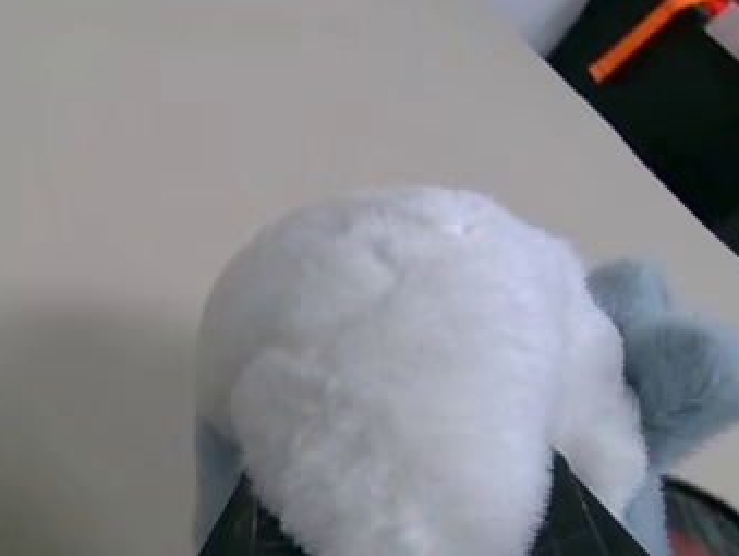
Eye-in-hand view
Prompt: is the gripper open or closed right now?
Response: I can't tell for sure, since the plush hides most of the gripper at the bottom of the view.

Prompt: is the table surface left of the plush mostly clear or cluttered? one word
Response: Clear

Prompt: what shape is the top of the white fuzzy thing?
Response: It's rounded, like a dome.

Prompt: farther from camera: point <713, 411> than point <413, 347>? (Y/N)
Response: Y

